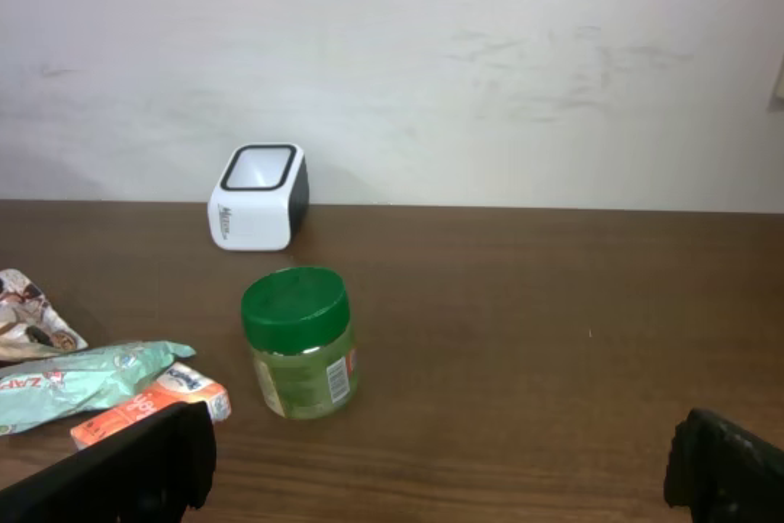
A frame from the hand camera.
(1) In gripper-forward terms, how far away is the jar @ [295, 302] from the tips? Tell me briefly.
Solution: Something like 7.1 in.
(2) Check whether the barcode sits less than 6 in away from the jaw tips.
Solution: no
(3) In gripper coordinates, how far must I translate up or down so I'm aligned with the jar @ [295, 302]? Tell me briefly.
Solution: It's 2.9 in down in the gripper's frame.
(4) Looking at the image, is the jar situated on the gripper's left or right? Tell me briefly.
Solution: I'm going with left.
